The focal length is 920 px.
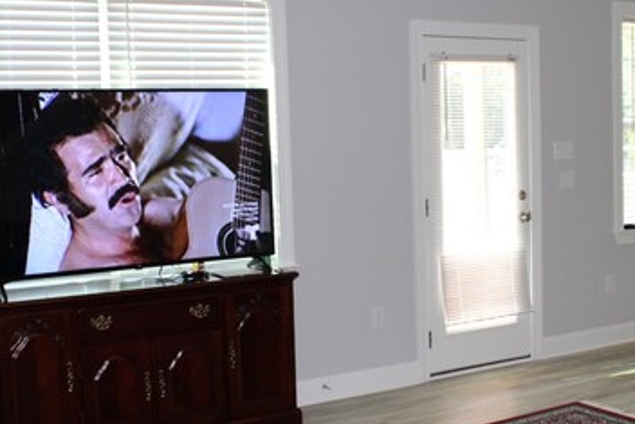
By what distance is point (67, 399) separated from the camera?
3984 mm

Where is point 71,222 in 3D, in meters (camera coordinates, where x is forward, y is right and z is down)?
(4.11, -1.09, 0.05)

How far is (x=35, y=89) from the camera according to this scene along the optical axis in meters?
4.10

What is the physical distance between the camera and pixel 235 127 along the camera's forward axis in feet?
14.8

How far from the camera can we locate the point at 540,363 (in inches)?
227

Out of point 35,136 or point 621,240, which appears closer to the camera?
point 35,136

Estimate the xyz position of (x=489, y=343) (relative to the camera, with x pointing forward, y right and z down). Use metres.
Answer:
(5.69, 1.07, 0.82)

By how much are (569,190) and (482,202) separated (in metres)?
0.76

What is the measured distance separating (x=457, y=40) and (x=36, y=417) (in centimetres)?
318

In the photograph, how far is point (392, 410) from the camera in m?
4.84

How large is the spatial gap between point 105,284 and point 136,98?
2.83 ft

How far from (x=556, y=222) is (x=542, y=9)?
53.7 inches

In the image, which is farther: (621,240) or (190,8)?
(621,240)

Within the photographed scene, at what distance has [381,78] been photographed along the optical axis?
5246 millimetres

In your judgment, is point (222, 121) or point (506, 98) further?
point (506, 98)

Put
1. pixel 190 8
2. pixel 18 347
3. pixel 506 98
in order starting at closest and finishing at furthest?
pixel 18 347 < pixel 190 8 < pixel 506 98

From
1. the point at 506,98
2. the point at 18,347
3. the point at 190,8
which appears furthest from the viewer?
the point at 506,98

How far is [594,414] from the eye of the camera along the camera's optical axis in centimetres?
455

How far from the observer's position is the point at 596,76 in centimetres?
615

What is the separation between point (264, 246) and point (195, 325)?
0.57 meters

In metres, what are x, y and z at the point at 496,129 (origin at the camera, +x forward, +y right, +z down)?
(5.68, 1.11, -0.51)

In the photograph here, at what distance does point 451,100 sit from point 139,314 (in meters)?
2.39

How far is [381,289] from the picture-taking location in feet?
17.3
